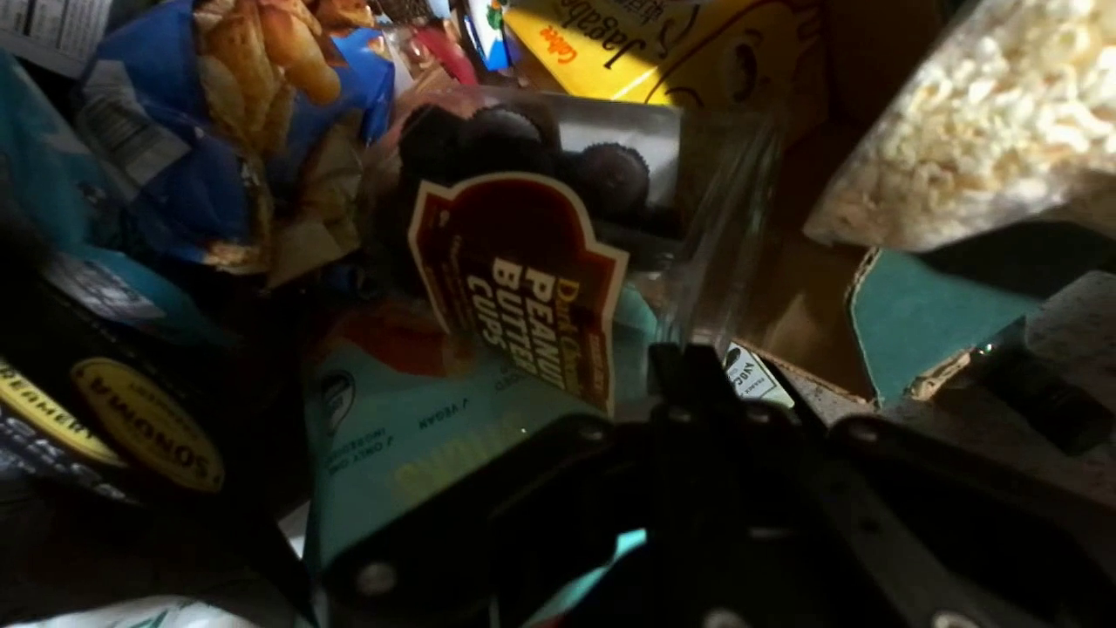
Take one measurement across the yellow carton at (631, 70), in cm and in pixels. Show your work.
True span ≈ 15.2 cm
Opposite edges: (518, 70), (823, 70)
Span in pixels = 823 - 518 = 305 px
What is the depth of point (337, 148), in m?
0.295
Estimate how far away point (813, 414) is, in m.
0.420
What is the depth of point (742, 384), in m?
0.416
